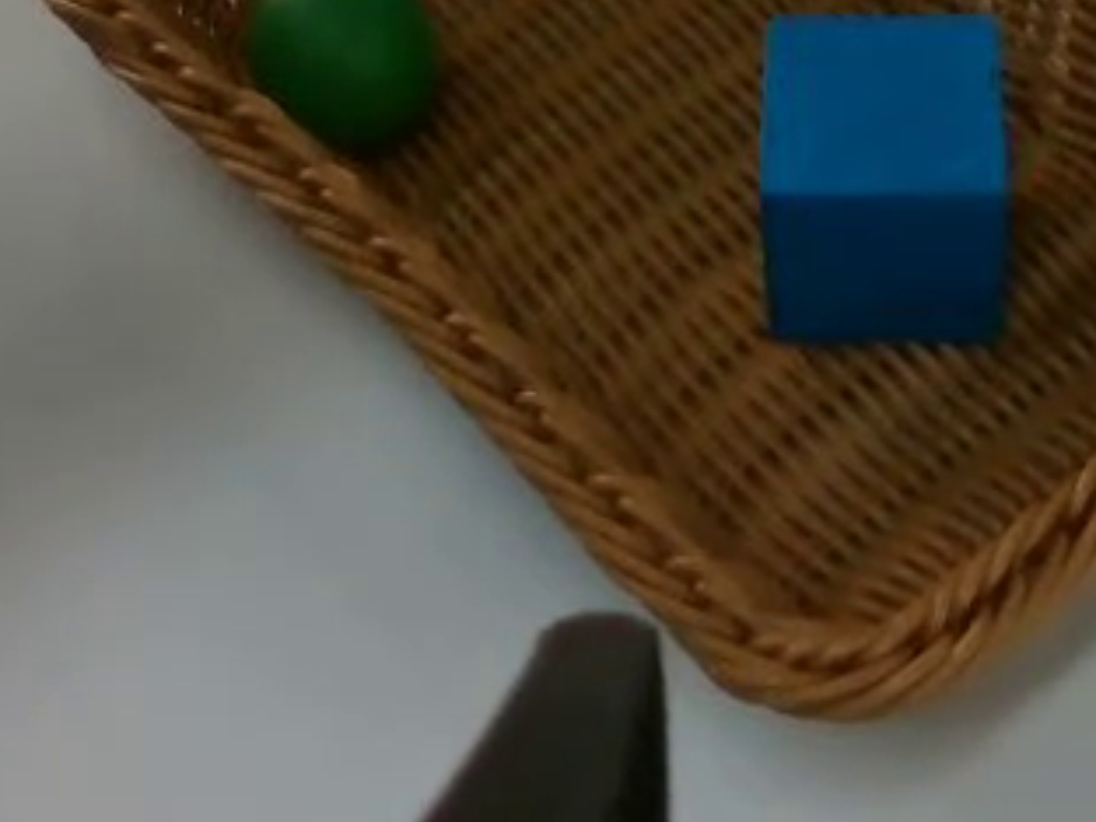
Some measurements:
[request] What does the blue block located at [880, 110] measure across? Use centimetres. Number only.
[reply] 4.8
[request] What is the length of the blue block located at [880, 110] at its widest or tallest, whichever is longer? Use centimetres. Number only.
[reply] 6.8
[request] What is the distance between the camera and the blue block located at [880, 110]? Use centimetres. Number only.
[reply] 43.3
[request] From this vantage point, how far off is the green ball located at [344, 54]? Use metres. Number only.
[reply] 0.479
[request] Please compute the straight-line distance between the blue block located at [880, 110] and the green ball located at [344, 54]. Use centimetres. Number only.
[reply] 12.7
